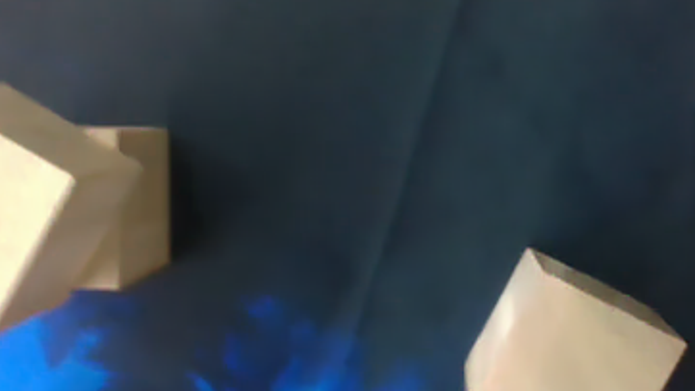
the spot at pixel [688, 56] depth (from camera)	0.353 metres
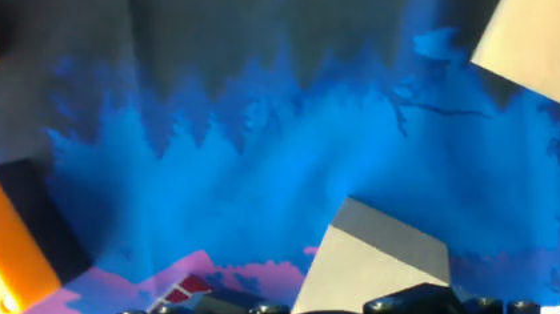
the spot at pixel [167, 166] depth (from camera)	0.344 metres
